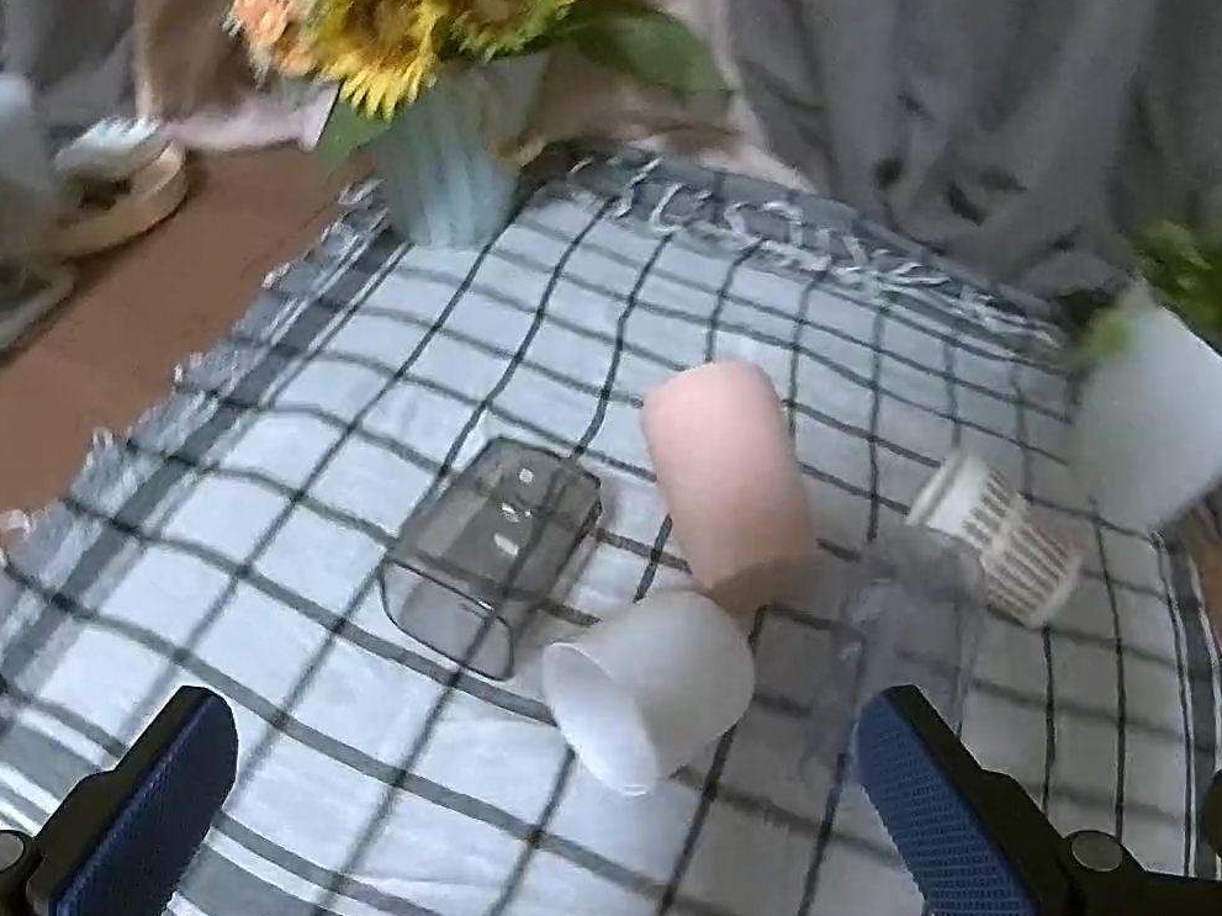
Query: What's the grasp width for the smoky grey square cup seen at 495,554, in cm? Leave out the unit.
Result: 8.4
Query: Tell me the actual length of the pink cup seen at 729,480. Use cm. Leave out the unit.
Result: 11.9
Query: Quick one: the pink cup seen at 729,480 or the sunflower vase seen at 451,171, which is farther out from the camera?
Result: sunflower vase
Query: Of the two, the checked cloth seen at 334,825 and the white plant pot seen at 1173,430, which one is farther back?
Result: white plant pot
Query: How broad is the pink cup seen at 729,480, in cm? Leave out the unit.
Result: 6.6
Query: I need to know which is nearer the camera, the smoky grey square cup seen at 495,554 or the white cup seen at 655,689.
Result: white cup
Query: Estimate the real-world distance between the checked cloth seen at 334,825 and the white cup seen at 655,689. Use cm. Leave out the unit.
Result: 13.9
